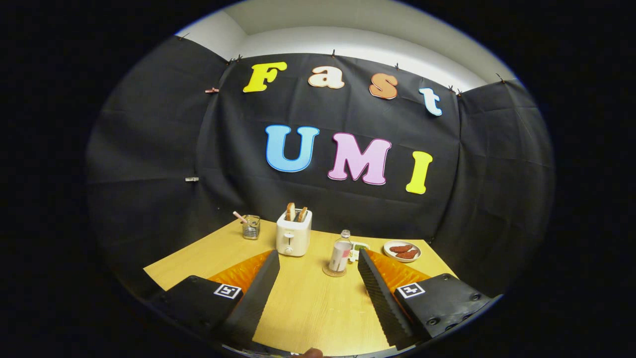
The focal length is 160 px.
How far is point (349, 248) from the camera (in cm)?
49.5
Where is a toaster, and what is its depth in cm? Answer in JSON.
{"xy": [293, 233], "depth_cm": 57.1}
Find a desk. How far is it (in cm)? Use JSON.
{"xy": [308, 303], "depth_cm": 34.1}
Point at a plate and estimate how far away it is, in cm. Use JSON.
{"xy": [403, 250], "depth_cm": 67.8}
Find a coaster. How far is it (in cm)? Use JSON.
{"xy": [334, 273], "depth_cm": 50.1}
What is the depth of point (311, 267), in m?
0.532
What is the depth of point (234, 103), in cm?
88.0
